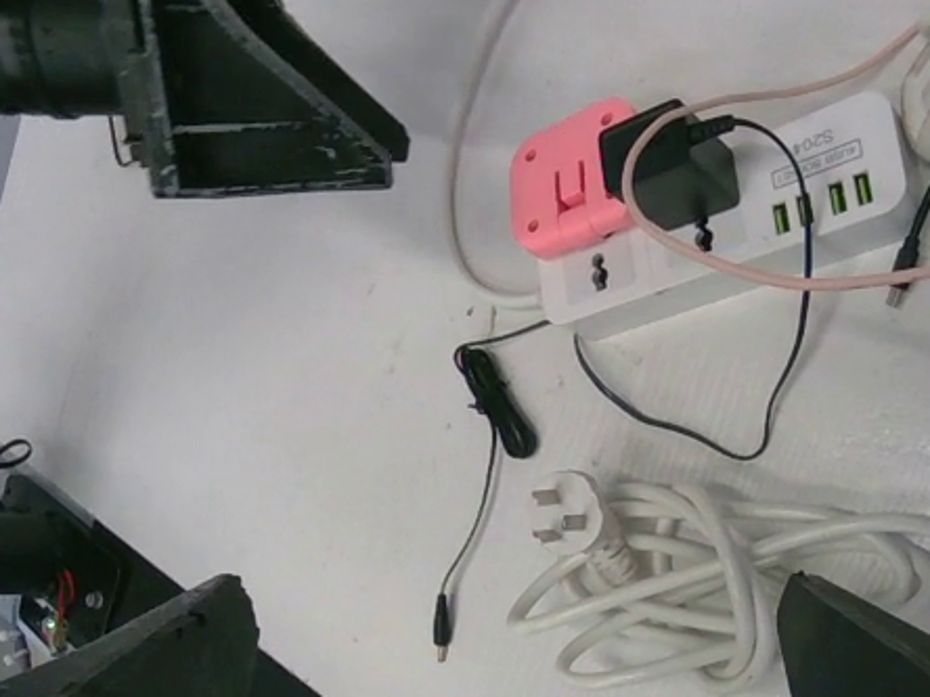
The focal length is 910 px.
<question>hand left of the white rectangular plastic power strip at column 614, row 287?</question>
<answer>Yes</answer>
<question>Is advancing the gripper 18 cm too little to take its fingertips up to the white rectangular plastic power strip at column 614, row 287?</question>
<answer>Yes</answer>
